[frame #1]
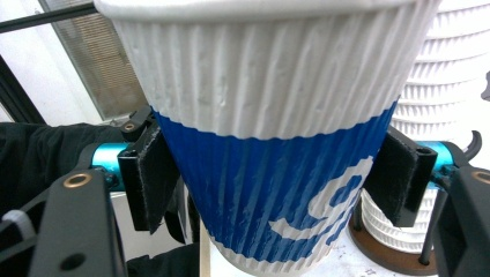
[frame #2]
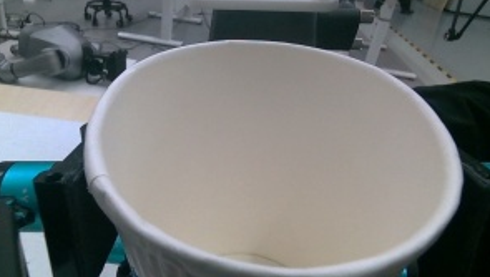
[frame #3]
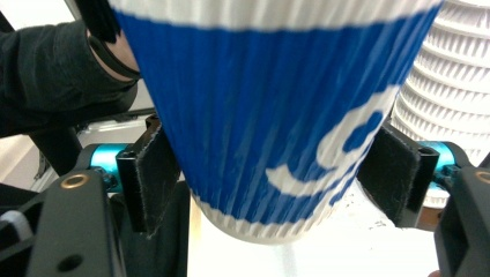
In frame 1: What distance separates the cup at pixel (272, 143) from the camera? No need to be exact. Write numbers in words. Six centimetres
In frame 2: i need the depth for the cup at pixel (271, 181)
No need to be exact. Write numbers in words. Twelve centimetres
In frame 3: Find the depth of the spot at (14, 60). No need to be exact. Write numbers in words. Twenty-five centimetres
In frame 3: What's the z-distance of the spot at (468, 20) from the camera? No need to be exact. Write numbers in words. Thirteen centimetres
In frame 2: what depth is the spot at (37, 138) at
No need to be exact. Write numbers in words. Forty-three centimetres
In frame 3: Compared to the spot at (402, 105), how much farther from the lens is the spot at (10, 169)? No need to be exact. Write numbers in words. One hundred thirteen centimetres
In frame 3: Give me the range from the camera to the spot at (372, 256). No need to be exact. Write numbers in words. Twenty centimetres
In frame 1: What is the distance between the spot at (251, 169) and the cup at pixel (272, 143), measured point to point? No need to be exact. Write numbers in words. One centimetre
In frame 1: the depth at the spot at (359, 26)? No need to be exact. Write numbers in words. Four centimetres
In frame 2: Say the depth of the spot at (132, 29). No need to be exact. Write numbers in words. Two hundred seventy-six centimetres
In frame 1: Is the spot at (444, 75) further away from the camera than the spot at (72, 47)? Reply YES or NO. NO
